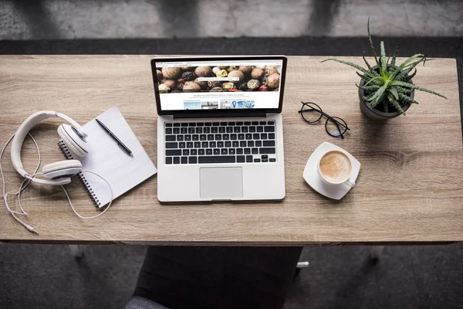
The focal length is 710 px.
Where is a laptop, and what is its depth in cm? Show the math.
Position in the image: (219, 128)
Edge pixels: (219, 57), (219, 199)
Apparent span = 199 - 57 = 142 px
Physical span ≈ 34.6 cm
Depth = focal length * physical span / apparent span = 710 * 34.6 / 142 = 173.0 cm
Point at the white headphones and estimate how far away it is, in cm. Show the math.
Position in the image: (60, 166)
Edge pixels: (14, 137), (82, 157)
Apparent span = sqrt((82 - 14)^2 + (157 - 137)^2) = 71 px
Physical span ≈ 17.1 cm
Depth = focal length * physical span / apparent span = 710 * 17.1 / 71 = 171.0 cm
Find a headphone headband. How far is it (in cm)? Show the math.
Position in the image: (25, 133)
Edge pixels: (22, 176), (52, 110)
Apparent span = sqrt((52 - 22)^2 + (176 - 110)^2) = 72 px
Physical span ≈ 17.6 cm
Depth = focal length * physical span / apparent span = 710 * 17.6 / 72 = 173.6 cm
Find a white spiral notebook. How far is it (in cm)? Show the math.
Position in the image: (111, 158)
Edge pixels: (106, 111), (116, 197)
Apparent span = sqrt((116 - 106)^2 + (197 - 111)^2) = 87 px
Physical span ≈ 21.2 cm
Depth = focal length * physical span / apparent span = 710 * 21.2 / 87 = 173.0 cm
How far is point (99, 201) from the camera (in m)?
1.71
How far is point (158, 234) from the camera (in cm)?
169.5
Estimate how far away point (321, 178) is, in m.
1.70
